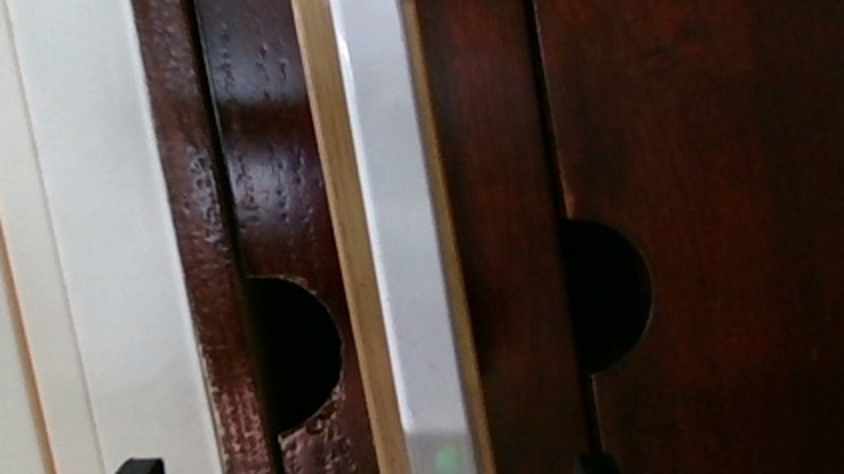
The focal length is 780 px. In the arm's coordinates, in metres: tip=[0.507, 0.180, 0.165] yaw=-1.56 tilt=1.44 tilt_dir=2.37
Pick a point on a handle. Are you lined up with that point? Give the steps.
Handle: at (405, 301)
Where the gripper would land if it went straight down: (420, 425)
Gap right in the image ≈ -0.020 m
Gap up in the image ≈ 0.019 m
Image right, in the arm's axes = (cos(yaw), sin(yaw)) = (cos(-1.56), sin(-1.56)) = (0.011, -1.000)
Image up, in the arm's axes = (-sin(yaw), cos(yaw)) = (1.000, 0.011)
Move = gap right · image right + gap up · image up = -0.020 · (0.011, -1.000) + 0.019 · (1.000, 0.011) = (0.019, 0.020) m
Goal = tip + move = (0.507, 0.180) + (0.019, 0.020) = (0.526, 0.200) m
Length of the move = √(0.019² + 0.020²) = 0.028 m
Lined up (within 0.02 m)? 0.028 ≥ 0.02, so no
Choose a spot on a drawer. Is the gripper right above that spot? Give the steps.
Drawer: at (715, 99)
Where the gripper would land if it went straight down: (420, 425)
Gap right in the image ≈ -0.058 m (measured parallel to the ground, though from here the point appears right of the landing spot)
Gap up in the image ≈ 0.021 m
Image right, in the arm's axes = (cos(yaw), sin(yaw)) = (cos(-1.56), sin(-1.56)) = (0.011, -1.000)
Image up, in the arm's axes = (-sin(yaw), cos(yaw)) = (1.000, 0.011)
Move = gap right · image right + gap up · image up = -0.058 · (0.011, -1.000) + 0.021 · (1.000, 0.011) = (0.020, 0.058) m
Goal = tip + move = (0.507, 0.180) + (0.020, 0.058) = (0.527, 0.238) m
Length of the move = √(0.020² + 0.058²) = 0.061 m
Lined up (within 0.02 m)? 0.061 ≥ 0.02, so no
